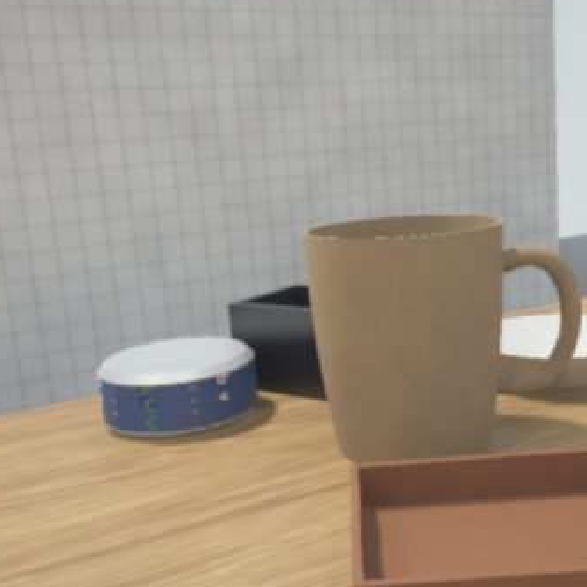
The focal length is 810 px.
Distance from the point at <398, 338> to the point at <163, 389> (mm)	139
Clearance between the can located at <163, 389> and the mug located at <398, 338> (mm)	57
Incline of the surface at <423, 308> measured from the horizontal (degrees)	87
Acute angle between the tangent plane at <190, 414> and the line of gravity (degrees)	0
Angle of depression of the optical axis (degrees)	10
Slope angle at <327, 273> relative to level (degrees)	88
